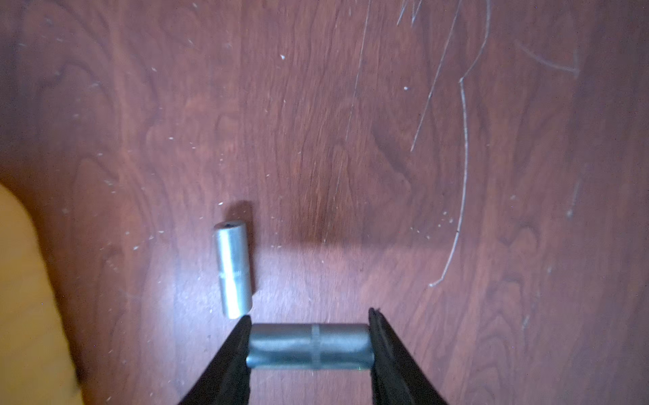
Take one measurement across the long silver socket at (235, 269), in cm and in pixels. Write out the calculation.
Actual span ~ 1.6 cm
Endpoints: (218, 271), (249, 268)
Span in the image = sqrt((249 - 218)**2 + (271 - 268)**2) = 31 px
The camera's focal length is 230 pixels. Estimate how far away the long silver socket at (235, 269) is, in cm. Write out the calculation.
Distance from the camera = focal length * actual span / span in the image = 230 * 1.6 / 31 = 11.9 cm
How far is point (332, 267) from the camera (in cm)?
13.8
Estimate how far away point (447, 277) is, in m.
0.142
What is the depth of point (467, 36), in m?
0.121
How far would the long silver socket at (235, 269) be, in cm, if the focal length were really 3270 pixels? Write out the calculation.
Distance from the camera = focal length * actual span / span in the image = 3270 * 1.6 / 31 = 168.8 cm
